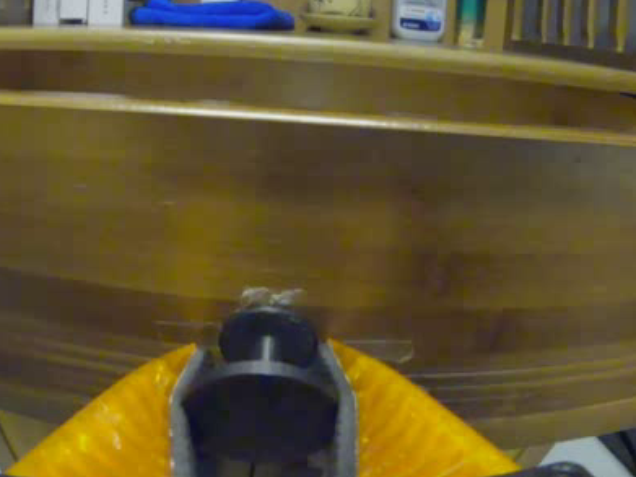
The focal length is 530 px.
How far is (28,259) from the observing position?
0.139 metres

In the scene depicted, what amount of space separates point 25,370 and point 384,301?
0.404 feet

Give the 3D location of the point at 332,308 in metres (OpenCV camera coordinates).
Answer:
(0.004, 0.023, 0.150)

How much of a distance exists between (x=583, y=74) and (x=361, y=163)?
0.744ft

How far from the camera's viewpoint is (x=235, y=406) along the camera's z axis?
11.5 cm

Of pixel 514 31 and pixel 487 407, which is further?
pixel 514 31

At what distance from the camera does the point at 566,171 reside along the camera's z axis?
5.28 inches

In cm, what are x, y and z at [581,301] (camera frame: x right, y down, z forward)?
(8.6, 2.7, 15.6)

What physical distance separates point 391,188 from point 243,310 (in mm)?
53

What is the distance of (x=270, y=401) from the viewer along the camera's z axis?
0.115 metres

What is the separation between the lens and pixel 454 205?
0.450 ft

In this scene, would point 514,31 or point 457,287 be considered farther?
point 514,31

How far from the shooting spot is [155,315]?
14.8 centimetres

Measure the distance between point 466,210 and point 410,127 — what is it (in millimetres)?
31

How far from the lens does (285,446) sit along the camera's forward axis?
11.4 cm

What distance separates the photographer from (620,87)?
0.276 meters

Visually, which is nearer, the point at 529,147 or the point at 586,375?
the point at 529,147

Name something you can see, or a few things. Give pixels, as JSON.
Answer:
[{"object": "drawer knob", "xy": [265, 331]}]
